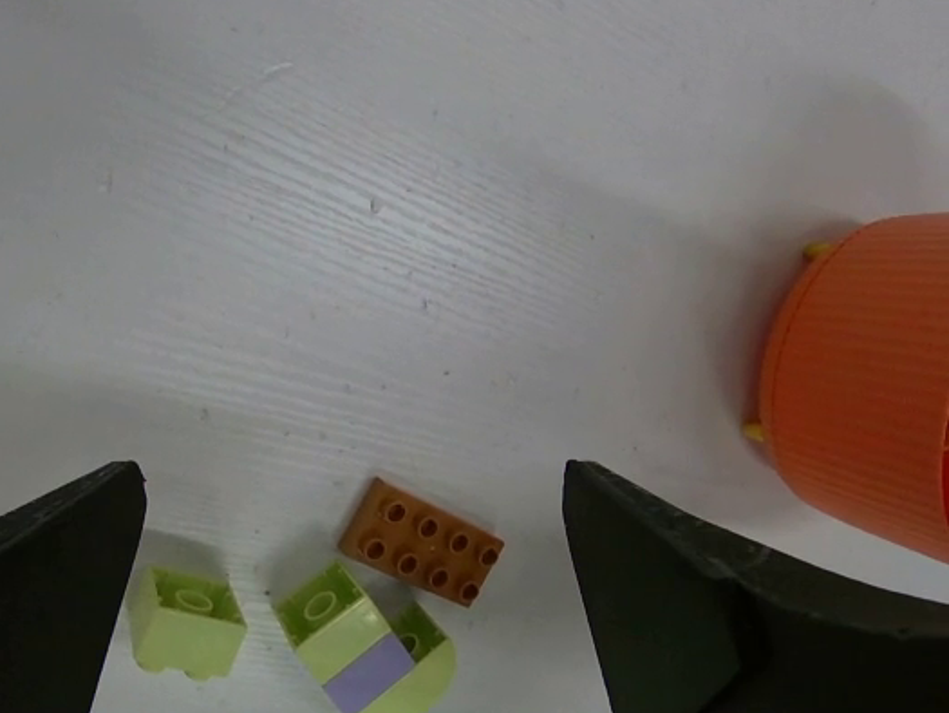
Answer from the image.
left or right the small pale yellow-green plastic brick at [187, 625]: left
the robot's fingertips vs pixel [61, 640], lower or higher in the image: higher
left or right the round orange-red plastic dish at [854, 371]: right
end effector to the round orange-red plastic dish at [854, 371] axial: 4.0in
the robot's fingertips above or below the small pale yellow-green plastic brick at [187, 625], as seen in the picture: above
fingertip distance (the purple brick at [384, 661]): 5.2in
